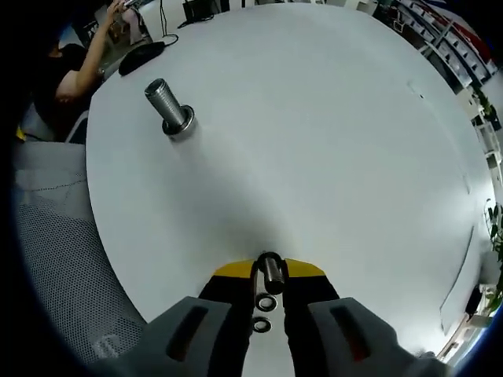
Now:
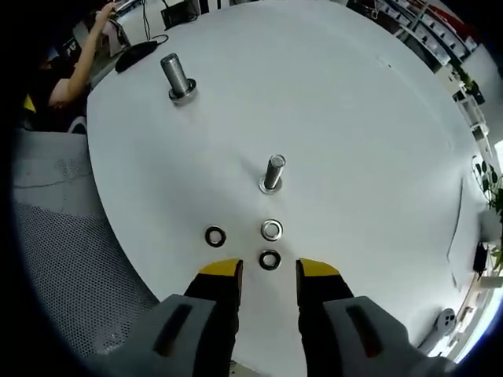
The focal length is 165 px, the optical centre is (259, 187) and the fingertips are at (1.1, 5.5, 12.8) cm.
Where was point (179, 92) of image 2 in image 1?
[175, 125]
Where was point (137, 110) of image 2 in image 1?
[134, 132]
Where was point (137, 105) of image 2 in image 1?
[135, 126]
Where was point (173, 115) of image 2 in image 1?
[169, 151]
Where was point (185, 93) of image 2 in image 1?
[182, 126]
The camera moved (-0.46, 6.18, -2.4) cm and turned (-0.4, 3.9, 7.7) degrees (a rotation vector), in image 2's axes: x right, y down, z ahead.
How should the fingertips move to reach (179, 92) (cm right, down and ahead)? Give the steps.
Same point in image 1: (175, 125)
Lens distortion: too large to triangulate
Estimated depth: about 15.2 cm
Right of the camera: about -9.2 cm
Down from the camera: about -11.0 cm
Offset = (right, down, depth) - fingertips = (-9.2, -11.0, 15.2) - (1.1, 5.5, 12.8) = (-10.3, -16.5, 2.4) cm
Is that point where the fingertips would close? no
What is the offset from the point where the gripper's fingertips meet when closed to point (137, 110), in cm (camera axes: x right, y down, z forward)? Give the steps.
Same point in image 1: (134, 132)
Lens distortion: too large to triangulate
Estimated depth: about 17.3 cm
Right of the camera: about -17.9 cm
Down from the camera: about -11.3 cm
Offset = (right, down, depth) - fingertips = (-17.9, -11.3, 17.3) - (1.1, 5.5, 12.8) = (-19.0, -16.8, 4.5) cm
Is that point where the fingertips would close? no
